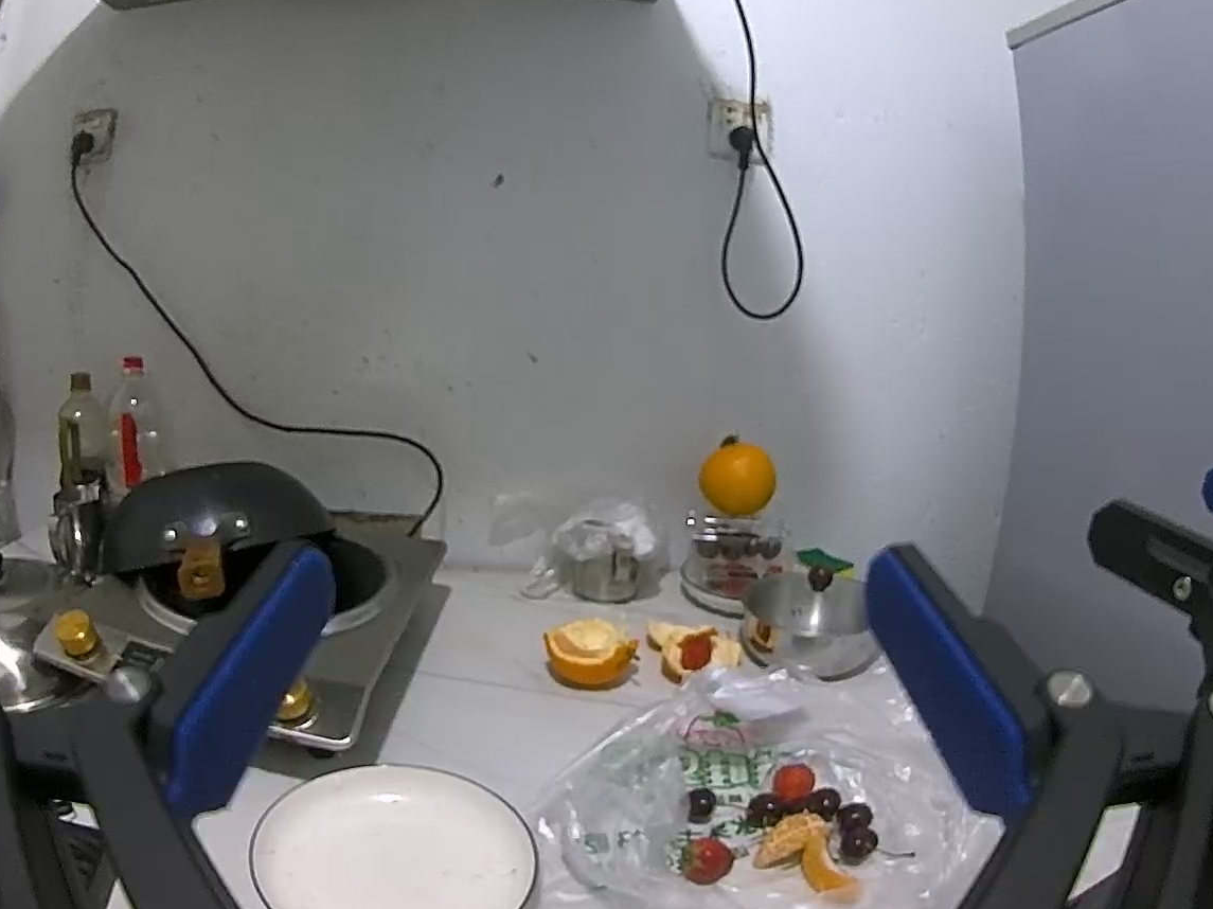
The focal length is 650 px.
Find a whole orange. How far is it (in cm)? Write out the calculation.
Position in the image: (737, 479)
Endpoints: (711, 509), (765, 450)
Size in the image = sqrt((765 - 711)^2 + (509 - 450)^2) = 80 px
Physical size ≈ 9.6 cm
Distance = focal length * physical size / size in the image = 650 * 9.6 / 80 = 78.0 cm
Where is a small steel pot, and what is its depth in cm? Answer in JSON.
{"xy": [810, 621], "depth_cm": 60.4}
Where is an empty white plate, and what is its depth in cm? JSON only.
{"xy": [393, 859], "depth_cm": 32.3}
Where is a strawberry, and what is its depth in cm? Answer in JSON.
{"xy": [692, 649], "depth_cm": 61.7}
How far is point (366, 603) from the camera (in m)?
0.55
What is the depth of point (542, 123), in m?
0.84
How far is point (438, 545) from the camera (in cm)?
74.3
